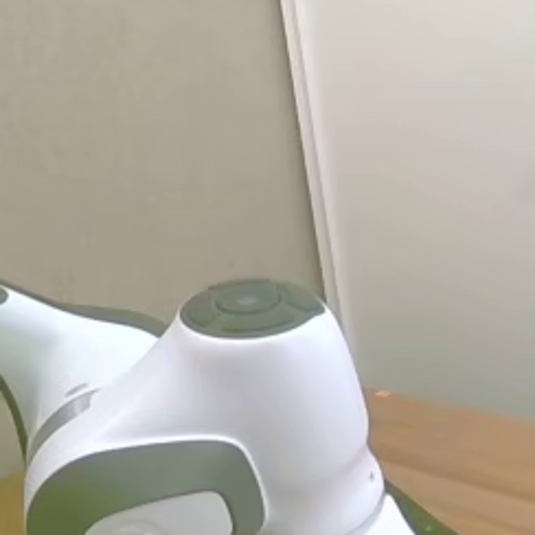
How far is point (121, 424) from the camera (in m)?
0.406
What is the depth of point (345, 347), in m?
0.445
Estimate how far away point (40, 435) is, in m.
0.434
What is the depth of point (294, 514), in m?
0.444
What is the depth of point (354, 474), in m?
0.455
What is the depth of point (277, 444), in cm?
42.1
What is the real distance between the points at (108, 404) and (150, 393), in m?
0.023
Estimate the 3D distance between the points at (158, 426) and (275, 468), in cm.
6.1
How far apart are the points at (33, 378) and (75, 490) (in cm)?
11.8
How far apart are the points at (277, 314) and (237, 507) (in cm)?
9.4
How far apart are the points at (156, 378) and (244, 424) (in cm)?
4.7
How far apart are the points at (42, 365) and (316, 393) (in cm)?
17.3
